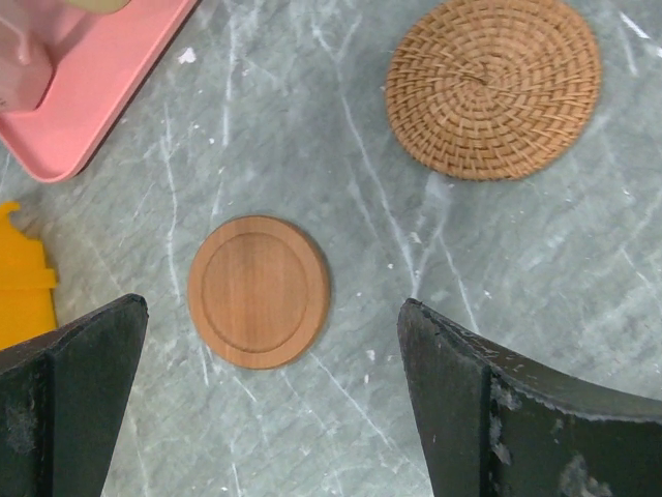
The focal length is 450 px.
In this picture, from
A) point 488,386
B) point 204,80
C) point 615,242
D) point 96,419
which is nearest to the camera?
point 488,386

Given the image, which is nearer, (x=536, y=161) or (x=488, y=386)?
(x=488, y=386)

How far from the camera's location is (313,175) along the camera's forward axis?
25.9 centimetres

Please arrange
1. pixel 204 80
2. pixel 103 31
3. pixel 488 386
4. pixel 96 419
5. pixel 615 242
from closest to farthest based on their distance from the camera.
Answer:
pixel 488 386, pixel 96 419, pixel 615 242, pixel 204 80, pixel 103 31

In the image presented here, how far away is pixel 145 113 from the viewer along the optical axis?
29.4cm

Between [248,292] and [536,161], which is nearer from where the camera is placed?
[536,161]

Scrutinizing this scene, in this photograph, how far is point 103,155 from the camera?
303 millimetres

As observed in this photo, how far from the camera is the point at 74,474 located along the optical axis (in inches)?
3.77

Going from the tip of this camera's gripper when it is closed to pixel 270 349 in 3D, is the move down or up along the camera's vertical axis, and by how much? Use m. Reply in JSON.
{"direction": "down", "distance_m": 0.039}

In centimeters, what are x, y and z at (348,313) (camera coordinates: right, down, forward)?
(0.9, 3.6, 24.9)

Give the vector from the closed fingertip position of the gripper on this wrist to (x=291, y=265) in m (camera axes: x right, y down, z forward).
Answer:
(-0.002, -0.009, 0.104)

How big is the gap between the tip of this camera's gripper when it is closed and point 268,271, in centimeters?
10.9

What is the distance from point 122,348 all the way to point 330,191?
0.516ft

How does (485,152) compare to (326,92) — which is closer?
(485,152)

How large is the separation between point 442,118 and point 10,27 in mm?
249

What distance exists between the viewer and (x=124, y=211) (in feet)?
0.969

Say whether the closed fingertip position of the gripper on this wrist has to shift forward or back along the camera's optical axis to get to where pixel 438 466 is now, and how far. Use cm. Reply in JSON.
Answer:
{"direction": "back", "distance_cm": 3.6}

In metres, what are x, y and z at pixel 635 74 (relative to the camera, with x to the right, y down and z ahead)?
(0.139, -0.080, 0.218)

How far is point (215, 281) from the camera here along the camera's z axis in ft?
0.869

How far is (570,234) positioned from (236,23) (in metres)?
0.227

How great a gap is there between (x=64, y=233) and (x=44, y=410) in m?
0.269

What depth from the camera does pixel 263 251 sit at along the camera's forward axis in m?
0.257

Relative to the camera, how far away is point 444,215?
0.782 ft

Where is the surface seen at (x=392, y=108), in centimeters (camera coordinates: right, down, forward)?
(3.2, -7.5, 24.3)

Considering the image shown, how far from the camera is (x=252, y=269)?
0.847ft

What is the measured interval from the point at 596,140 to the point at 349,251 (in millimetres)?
129
